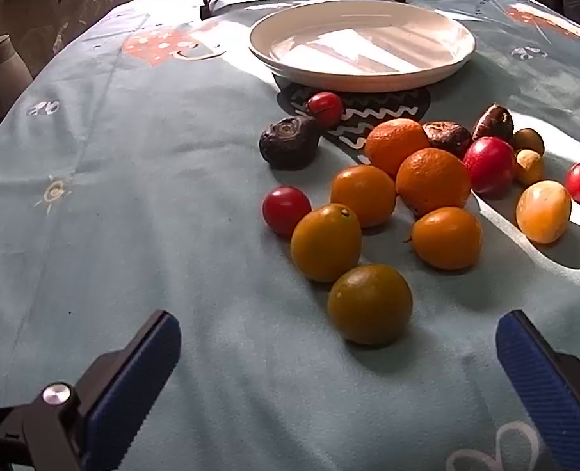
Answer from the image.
The spot at pixel (x=21, y=127) is it farther from camera than the spot at pixel (x=486, y=283)?
yes
i need the depth for the spot at pixel (x=190, y=135)
In centimetres, please.
32.8
Find the depth of the spot at pixel (x=499, y=164). In centimetres, please.
22.6
Say whether the spot at pixel (x=504, y=121) sits closer to the lens than the spot at pixel (x=168, y=324) does.
no
How far is the spot at pixel (x=504, y=121) to the spot at pixel (x=168, y=324) in centimetres?
25.6
Give the depth of the spot at pixel (x=217, y=414) relative to the camera. In centimetres, please.
16.1
